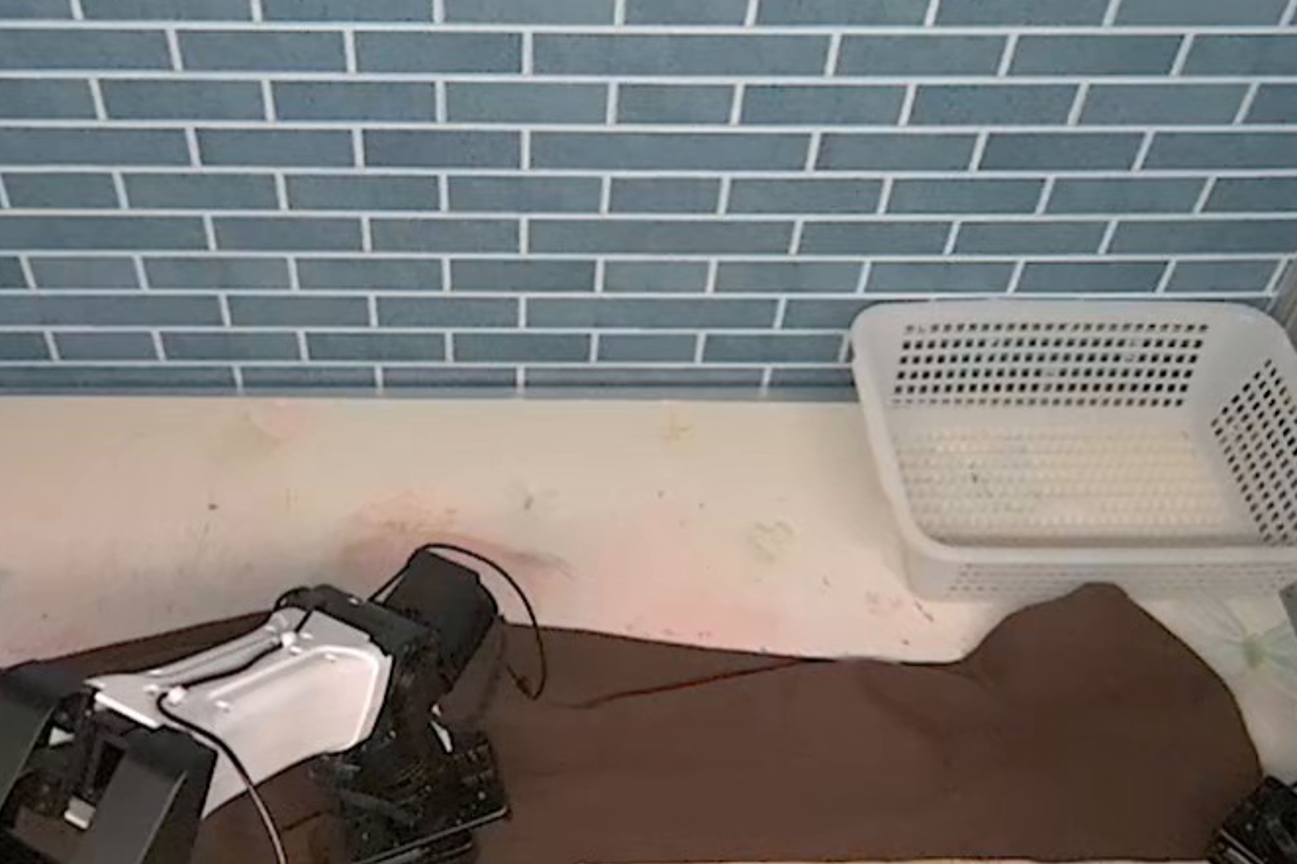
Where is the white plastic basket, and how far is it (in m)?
(1019, 449), 1.199 m
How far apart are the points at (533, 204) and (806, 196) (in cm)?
21.0
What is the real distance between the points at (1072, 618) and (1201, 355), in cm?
29.7
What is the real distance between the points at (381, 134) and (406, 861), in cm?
53.0
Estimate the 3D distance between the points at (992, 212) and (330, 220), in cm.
51.8
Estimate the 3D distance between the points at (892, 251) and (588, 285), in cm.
24.5
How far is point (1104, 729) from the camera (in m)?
1.011
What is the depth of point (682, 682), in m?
1.047
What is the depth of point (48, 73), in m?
1.030
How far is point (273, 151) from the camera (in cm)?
108.3
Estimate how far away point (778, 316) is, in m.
1.213
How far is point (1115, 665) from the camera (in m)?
1.045
